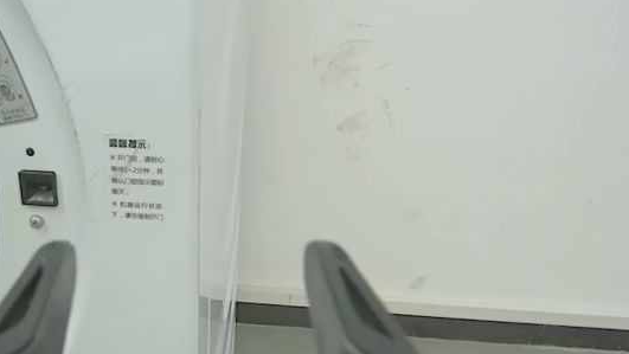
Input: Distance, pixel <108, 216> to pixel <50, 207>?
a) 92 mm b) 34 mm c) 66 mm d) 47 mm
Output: d
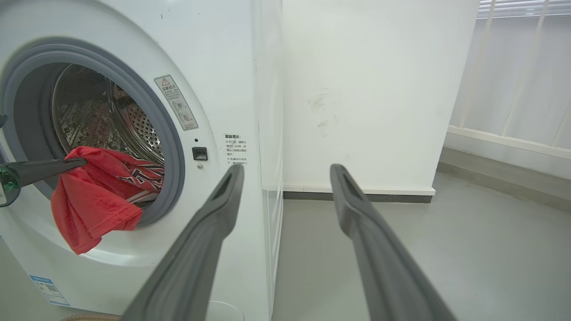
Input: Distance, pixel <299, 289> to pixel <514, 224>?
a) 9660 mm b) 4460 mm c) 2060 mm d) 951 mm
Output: d
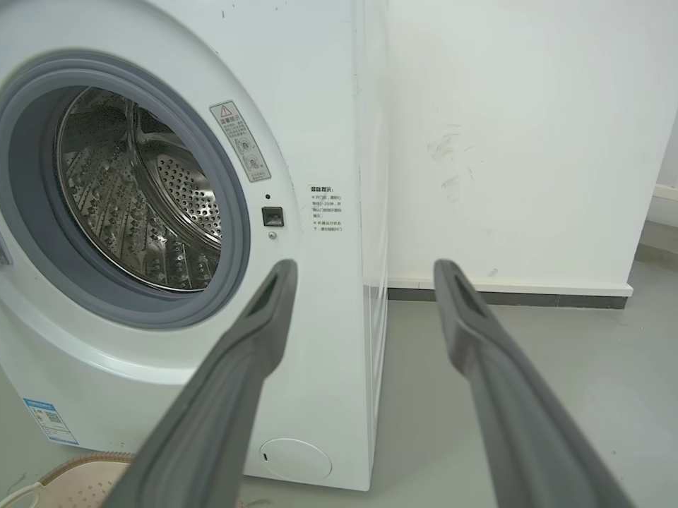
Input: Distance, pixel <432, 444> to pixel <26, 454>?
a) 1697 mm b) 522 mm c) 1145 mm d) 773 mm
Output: d
